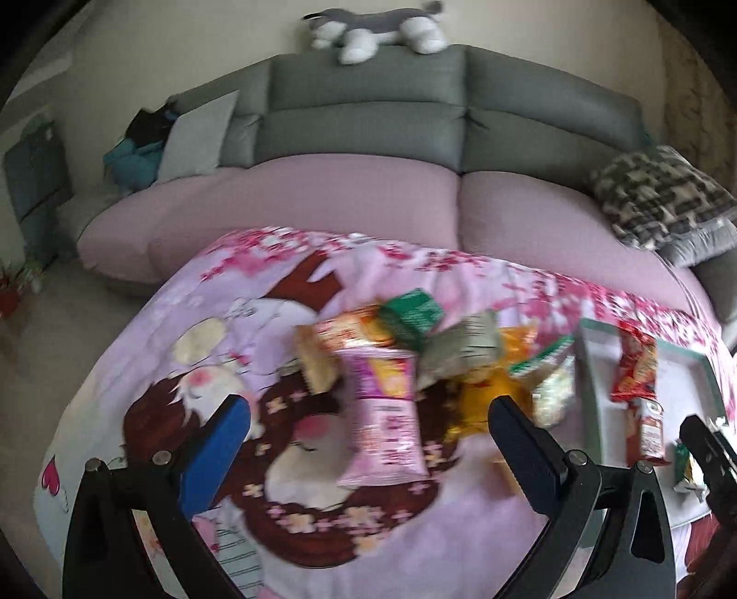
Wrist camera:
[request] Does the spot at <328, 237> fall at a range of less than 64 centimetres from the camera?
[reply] yes
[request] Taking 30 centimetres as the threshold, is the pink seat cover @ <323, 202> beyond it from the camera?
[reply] yes
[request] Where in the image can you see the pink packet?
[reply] <385, 414>
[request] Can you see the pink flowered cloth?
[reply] yes
